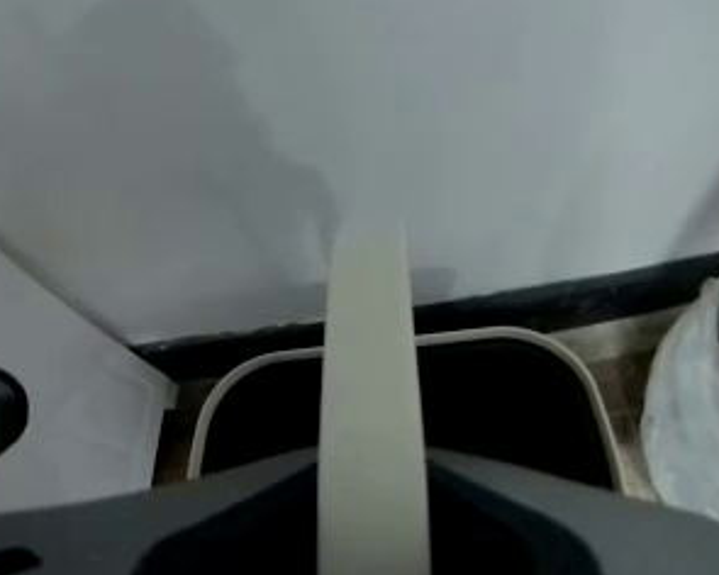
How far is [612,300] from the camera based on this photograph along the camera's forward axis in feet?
1.15

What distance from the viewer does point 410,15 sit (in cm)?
14.9

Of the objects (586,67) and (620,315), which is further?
(620,315)

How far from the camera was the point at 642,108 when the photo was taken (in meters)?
0.18

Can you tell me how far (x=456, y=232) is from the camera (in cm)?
27.3

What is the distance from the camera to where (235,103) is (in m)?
0.18

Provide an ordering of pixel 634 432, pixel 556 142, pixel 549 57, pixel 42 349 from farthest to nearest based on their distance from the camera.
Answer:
pixel 634 432
pixel 42 349
pixel 556 142
pixel 549 57

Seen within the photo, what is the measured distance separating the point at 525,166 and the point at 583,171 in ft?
0.15

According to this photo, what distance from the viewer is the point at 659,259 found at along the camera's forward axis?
305 millimetres

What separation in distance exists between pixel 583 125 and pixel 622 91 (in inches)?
1.25

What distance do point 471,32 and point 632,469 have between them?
1.414 feet

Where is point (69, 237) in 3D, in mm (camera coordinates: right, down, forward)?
(-238, -38, 256)

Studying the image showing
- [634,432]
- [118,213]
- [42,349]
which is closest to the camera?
[118,213]

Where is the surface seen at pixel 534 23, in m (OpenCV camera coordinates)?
(0.088, -0.132, 0.149)

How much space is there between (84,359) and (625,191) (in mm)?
512

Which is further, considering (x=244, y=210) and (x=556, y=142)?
(x=244, y=210)

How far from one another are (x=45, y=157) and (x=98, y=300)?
17.7 cm

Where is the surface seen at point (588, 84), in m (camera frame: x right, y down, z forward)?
(0.132, -0.116, 0.173)

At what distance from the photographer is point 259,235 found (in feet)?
0.89

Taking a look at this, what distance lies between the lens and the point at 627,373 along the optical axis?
356 mm

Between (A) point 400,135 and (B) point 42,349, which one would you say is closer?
(A) point 400,135

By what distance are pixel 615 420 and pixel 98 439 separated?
55.1cm

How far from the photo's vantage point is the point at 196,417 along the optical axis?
45.5cm
